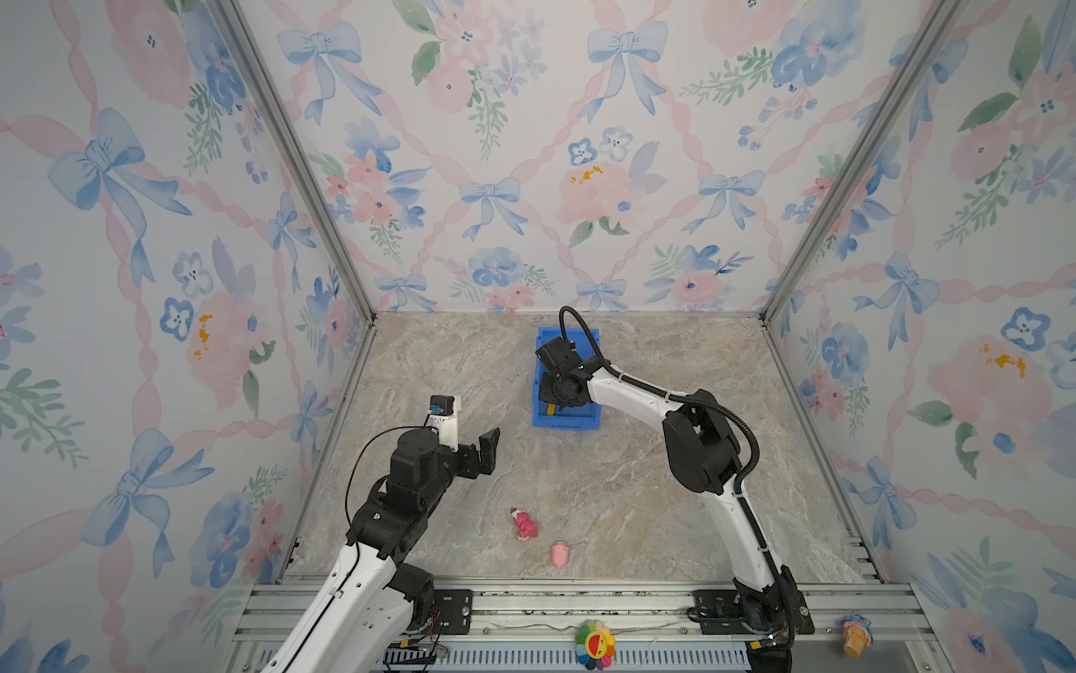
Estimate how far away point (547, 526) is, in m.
0.855
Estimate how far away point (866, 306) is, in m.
0.890
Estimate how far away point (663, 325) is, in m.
1.207
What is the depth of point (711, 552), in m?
0.824
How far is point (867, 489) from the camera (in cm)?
88.6
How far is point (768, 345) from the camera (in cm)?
116.4
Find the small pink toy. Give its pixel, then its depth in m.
(560, 553), 0.805 m
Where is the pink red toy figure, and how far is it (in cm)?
(527, 529), 81.9 cm
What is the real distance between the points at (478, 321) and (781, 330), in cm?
87.2
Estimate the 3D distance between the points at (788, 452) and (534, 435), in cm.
58.2
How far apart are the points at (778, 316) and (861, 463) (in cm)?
47.4
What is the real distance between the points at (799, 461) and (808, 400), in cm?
22.2
